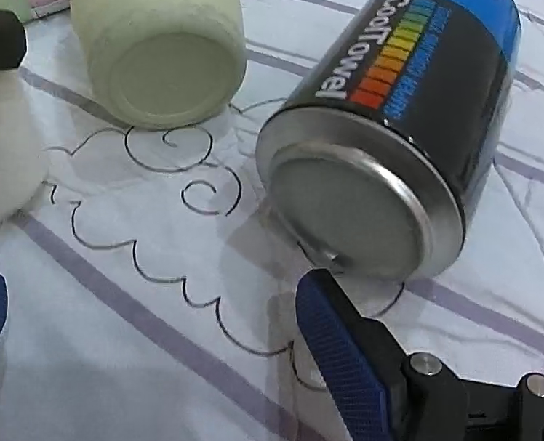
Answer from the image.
1. Which is nearer to the camera, would you say: the surface at (358, 414) or the surface at (269, 62)? Answer in JSON.
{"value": "surface at (358, 414)"}
2. Find the distance between the surface at (515, 122) and the camera. Use inches. Roughly is fine. Answer in JSON.
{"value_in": 7}
3. quick q: the surface at (219, 245) farther from cam than the surface at (46, 135)? Answer in JSON.
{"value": false}
4. 13 in — is the surface at (220, 180) closer than that to the camera? Answer in JSON.
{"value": true}
5. So how far is the surface at (14, 278) from the surface at (220, 180), in inches? Roughly is fine. Answer in JSON.
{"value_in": 3}
6. Let me know the depth of the surface at (14, 278). Use inches. Roughly is fine. Answer in JSON.
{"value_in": 5}
7. Kindly provide the distance between the surface at (46, 135) and the surface at (219, 245). Use inches. Roughly is fine. Answer in JSON.
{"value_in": 4}
